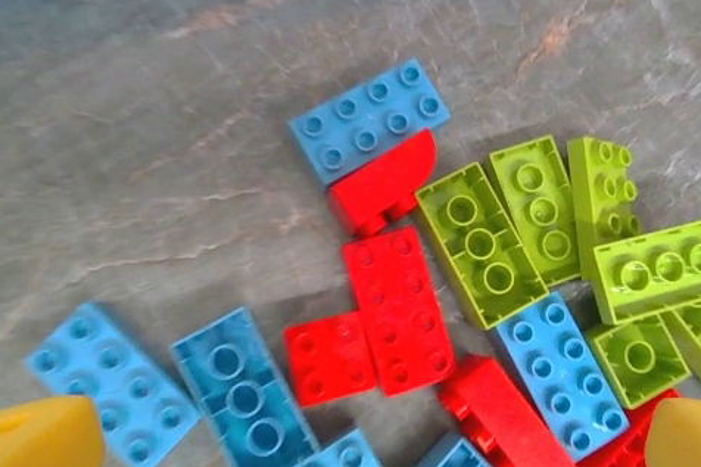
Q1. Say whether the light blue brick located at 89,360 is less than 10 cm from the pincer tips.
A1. no

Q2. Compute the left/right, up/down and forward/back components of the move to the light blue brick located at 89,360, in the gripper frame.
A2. 10.8 cm to the left, 7.5 cm down and 10.2 cm forward

